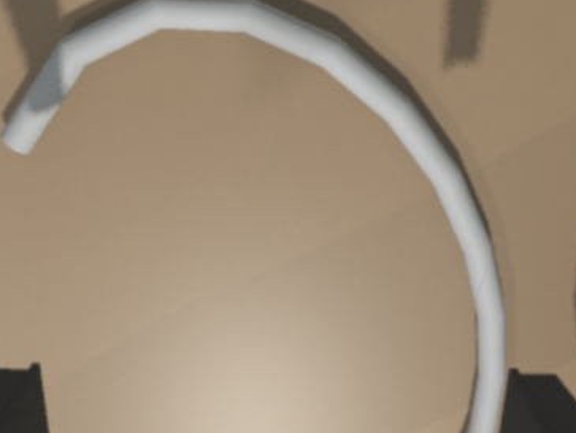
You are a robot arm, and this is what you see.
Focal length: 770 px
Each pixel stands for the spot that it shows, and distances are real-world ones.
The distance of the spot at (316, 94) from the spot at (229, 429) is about 8.2 cm.
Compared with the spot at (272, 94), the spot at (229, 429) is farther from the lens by 2.8 cm.
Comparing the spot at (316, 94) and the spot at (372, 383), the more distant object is the spot at (372, 383).
